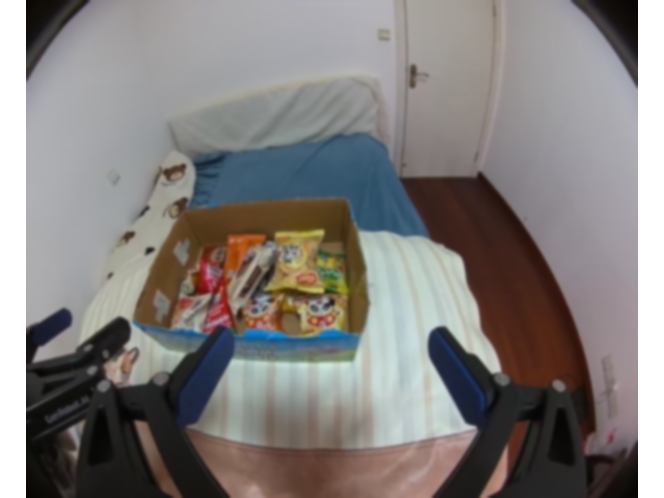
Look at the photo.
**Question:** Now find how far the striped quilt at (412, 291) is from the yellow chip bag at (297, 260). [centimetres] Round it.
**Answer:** approx. 20 cm

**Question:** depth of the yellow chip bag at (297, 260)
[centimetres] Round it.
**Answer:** approx. 35 cm

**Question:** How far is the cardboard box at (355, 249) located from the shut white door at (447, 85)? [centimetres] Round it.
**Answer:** approx. 173 cm

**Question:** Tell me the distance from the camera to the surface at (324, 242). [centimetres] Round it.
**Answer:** approx. 46 cm

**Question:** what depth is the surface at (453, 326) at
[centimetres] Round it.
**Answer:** approx. 34 cm

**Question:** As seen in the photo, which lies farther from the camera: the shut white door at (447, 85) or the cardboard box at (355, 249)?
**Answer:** the shut white door

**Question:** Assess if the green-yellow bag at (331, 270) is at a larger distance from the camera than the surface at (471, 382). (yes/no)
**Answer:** yes

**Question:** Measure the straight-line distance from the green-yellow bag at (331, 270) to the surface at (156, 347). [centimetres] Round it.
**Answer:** approx. 35 cm

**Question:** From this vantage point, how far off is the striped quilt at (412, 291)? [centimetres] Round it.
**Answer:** approx. 39 cm

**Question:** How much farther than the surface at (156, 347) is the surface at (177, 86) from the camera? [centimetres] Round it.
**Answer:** approx. 72 cm

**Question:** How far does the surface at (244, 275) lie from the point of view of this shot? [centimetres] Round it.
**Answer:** approx. 35 cm

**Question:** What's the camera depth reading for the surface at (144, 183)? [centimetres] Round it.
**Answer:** approx. 107 cm

